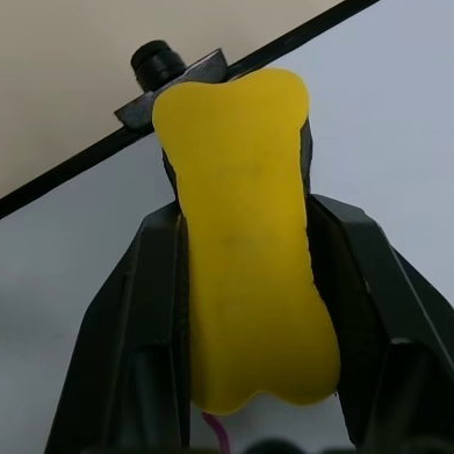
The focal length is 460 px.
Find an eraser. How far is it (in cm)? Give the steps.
Position in the image: (247, 258)
Edges: (227, 83), (266, 393)
Size in pixels = √((266 − 227)² + (393 − 83)²) = 312 px
True size ≈ 5.8 cm
Distance = focal length × true size / size in pixels = 460 × 5.8 / 312 = 8.6 cm
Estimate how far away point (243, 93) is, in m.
0.09
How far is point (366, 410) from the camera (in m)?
0.07
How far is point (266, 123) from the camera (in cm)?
9.1
